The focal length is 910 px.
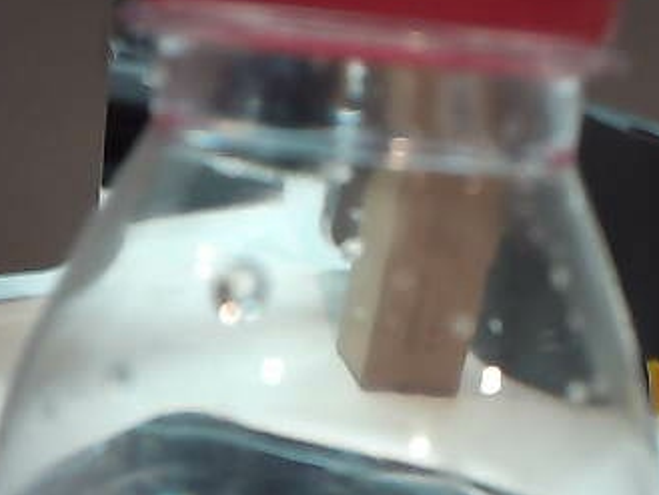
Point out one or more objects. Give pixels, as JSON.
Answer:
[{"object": "bottle", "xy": [353, 411]}]

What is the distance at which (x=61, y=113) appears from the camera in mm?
548

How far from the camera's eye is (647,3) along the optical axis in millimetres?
857

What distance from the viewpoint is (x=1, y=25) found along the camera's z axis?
0.509 meters

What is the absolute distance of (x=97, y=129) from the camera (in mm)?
566

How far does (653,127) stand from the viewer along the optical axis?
1.957 ft

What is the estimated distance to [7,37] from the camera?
51.2 cm

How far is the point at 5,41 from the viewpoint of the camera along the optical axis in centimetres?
51.2
